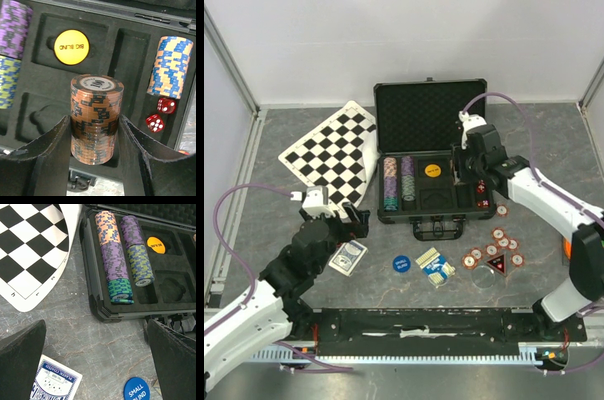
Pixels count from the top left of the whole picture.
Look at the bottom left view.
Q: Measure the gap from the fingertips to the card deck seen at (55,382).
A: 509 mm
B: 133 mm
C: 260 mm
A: B
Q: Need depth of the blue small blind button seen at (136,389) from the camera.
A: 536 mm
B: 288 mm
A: B
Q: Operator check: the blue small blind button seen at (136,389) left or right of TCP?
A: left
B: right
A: B
